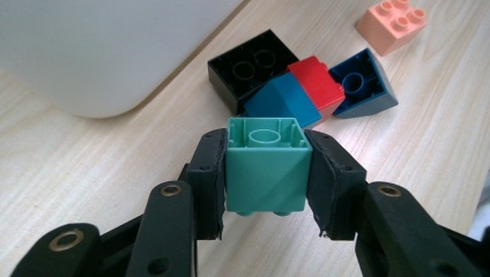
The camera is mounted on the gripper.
The teal brick @ x=266, y=167 and the black brick @ x=254, y=66 differ in depth, and the closer of them is the teal brick.
The breadth of the teal brick @ x=266, y=167 is about 27 mm.
